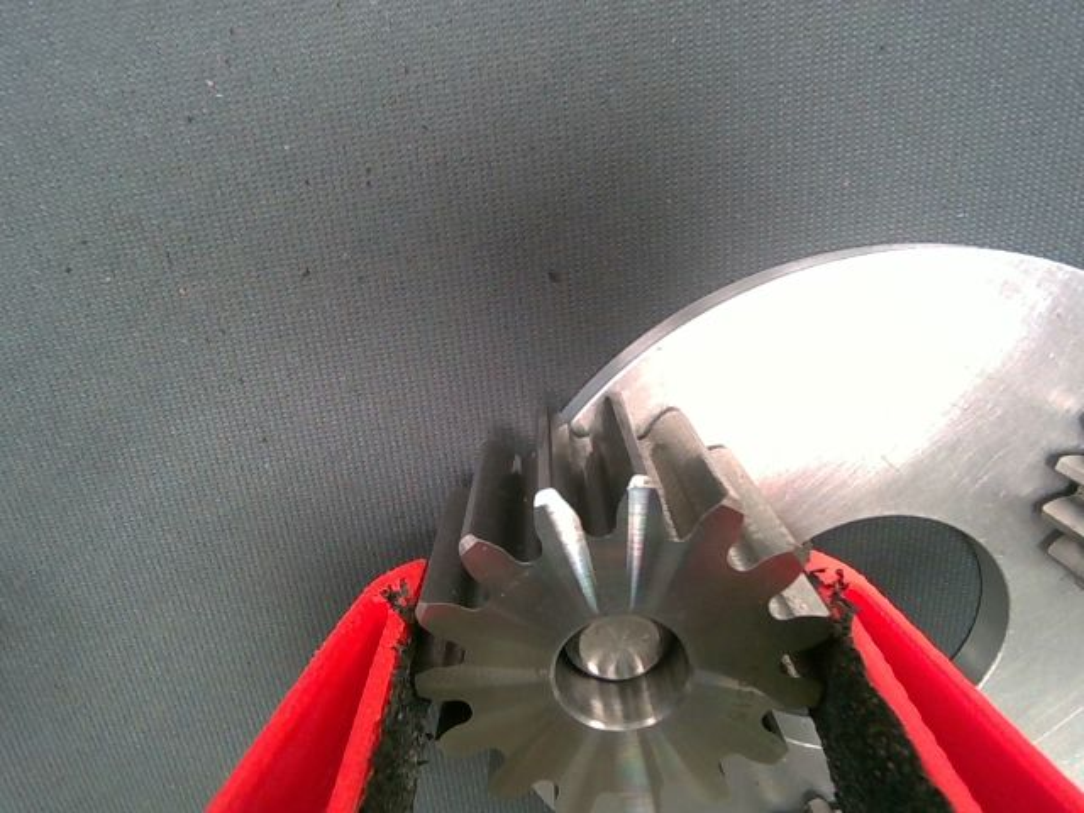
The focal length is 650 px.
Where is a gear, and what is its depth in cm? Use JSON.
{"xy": [622, 636], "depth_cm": 8.1}
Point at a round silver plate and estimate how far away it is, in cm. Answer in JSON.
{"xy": [893, 380], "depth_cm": 9.8}
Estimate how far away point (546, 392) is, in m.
0.105
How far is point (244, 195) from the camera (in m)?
0.093
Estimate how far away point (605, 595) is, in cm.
7.3
